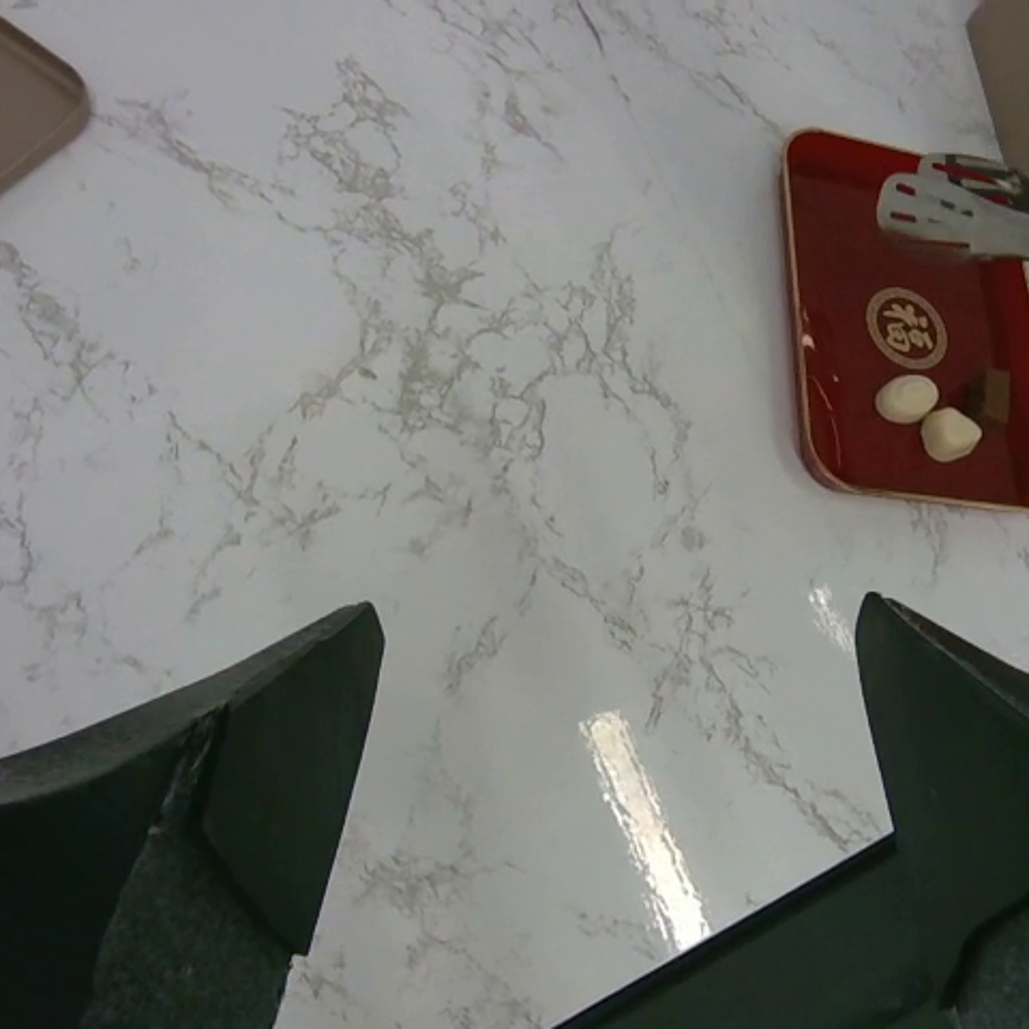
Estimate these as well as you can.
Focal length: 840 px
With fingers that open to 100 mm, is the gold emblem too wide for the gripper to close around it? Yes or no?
no
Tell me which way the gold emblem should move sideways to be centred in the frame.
left
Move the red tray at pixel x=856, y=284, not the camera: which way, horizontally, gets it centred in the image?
left
